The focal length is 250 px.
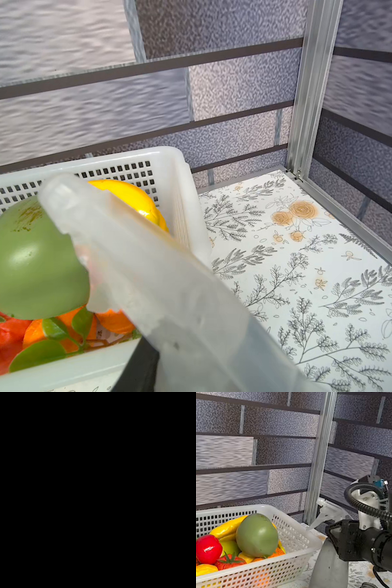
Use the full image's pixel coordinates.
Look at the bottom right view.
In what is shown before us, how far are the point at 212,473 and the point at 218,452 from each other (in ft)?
0.19

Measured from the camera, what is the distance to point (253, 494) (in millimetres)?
800

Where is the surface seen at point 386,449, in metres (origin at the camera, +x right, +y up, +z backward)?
(0.271, 0.112, -0.798)

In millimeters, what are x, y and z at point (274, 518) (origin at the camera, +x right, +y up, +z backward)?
(-61, -80, -725)

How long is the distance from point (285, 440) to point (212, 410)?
28.2cm

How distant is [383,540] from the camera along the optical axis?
0.41m

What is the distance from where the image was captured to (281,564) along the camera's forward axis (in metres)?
0.53

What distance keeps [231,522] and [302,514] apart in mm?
449

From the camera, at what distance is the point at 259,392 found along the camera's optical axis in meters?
0.72

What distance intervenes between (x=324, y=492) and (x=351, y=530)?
540 millimetres

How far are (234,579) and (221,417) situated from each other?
39.8 centimetres

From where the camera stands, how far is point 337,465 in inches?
36.56

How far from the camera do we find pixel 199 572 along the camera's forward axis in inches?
17.86

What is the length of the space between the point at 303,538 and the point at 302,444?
15.01 inches

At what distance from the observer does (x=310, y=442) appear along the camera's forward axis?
937 mm

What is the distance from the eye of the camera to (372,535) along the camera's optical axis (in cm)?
43.5

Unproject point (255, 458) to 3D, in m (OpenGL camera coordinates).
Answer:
(-0.123, 0.089, -0.770)

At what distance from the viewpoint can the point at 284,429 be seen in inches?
32.47
